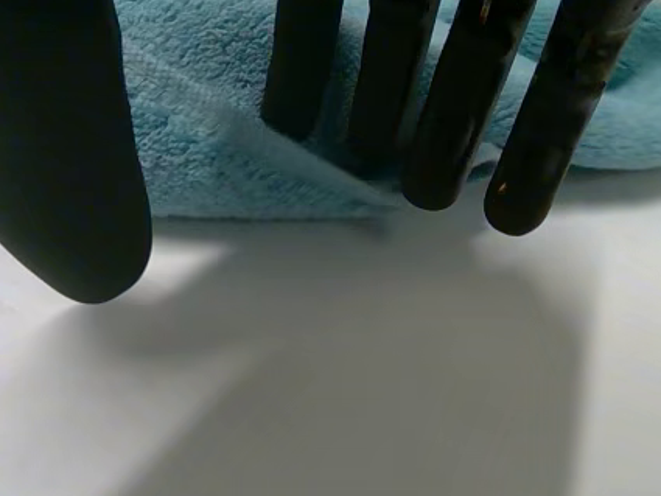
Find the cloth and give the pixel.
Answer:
(193, 84)

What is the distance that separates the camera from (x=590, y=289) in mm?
239

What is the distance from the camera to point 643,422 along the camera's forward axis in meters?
0.198

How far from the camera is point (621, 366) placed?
21.3 cm

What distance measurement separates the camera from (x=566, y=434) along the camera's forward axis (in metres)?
0.188

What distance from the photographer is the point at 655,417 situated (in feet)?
0.656
